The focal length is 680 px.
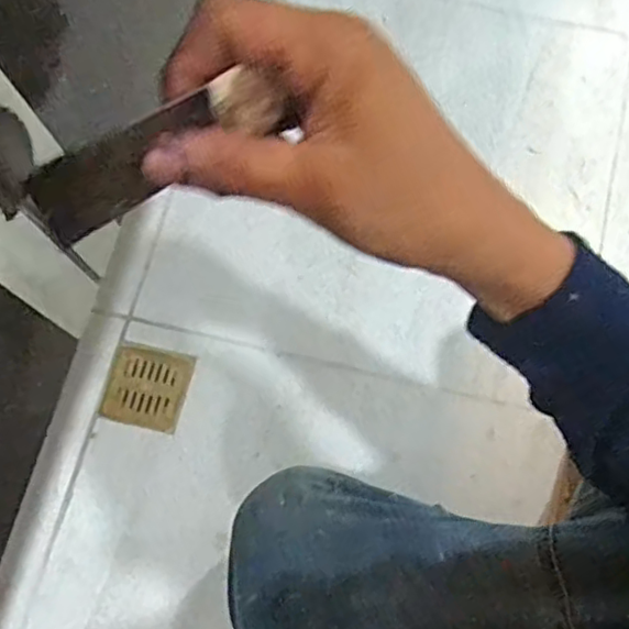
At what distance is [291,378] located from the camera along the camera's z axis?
0.89 m

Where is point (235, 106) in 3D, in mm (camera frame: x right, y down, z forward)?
(-28, -74, 253)

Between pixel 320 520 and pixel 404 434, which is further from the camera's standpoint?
pixel 404 434

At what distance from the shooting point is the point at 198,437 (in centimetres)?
87.0

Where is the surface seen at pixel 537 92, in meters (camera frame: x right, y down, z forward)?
(0.324, -0.320, 0.992)

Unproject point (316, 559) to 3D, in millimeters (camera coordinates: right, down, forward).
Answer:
(1, 207, 564)

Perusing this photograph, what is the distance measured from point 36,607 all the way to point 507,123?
34.93 inches

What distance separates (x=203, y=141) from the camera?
23.5cm

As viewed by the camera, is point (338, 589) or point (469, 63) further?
point (469, 63)

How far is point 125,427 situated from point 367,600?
470 mm

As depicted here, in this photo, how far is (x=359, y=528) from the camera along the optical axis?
0.55 meters

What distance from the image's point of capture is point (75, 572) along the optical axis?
0.83 meters

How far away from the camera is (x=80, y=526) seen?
84.3 centimetres

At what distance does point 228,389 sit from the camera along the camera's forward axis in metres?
0.89

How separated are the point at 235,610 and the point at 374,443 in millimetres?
305

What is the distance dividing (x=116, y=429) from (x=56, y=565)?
17.6 cm

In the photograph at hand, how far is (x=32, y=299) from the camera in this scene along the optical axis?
0.25m

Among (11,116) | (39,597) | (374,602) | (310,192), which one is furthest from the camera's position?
(39,597)

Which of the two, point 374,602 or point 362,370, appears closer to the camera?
point 374,602

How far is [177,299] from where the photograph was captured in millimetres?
922

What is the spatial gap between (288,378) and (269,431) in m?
0.07

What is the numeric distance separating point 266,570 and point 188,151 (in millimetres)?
456

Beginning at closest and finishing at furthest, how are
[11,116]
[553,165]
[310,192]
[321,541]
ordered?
1. [11,116]
2. [310,192]
3. [321,541]
4. [553,165]
